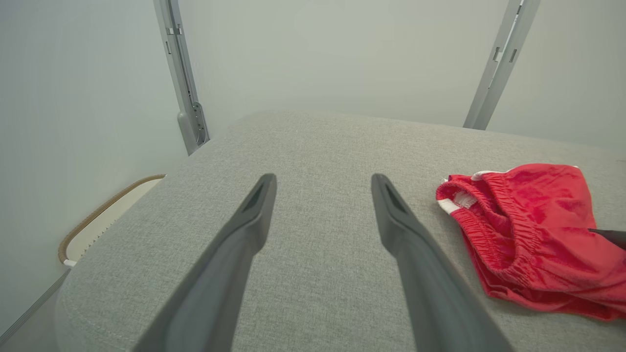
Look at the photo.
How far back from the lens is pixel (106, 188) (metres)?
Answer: Pixel (106, 188) sits about 0.563 m away.
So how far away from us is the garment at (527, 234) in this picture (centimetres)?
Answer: Roughly 18.7 cm from the viewpoint.
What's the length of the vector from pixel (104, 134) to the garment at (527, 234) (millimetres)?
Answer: It's about 758 mm.
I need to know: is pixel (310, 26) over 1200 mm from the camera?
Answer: no
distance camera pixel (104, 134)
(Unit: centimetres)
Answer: 53.9 cm.
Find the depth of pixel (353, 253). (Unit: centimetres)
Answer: Pixel (353, 253) sits about 23.1 cm away.
